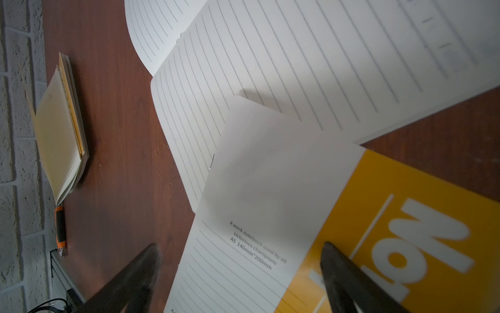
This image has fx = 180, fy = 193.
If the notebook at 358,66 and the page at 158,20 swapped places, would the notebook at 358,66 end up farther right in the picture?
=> no
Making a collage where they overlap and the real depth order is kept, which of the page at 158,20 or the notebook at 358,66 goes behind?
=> the page
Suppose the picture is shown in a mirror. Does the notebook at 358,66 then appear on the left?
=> yes
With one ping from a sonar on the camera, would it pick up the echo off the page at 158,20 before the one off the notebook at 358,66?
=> no
